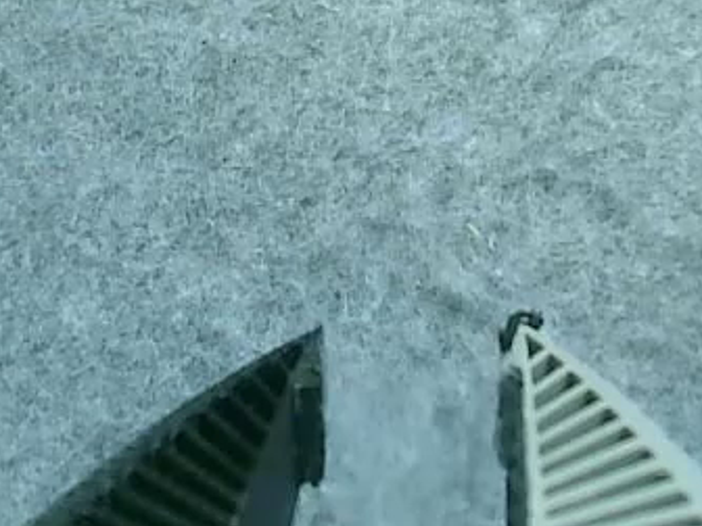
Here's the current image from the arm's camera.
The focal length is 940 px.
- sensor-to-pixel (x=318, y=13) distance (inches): 7.5
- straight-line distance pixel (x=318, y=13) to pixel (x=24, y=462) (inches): 4.1
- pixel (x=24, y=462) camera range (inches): 7.0
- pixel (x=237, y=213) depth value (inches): 7.2
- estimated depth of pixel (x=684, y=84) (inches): 6.6
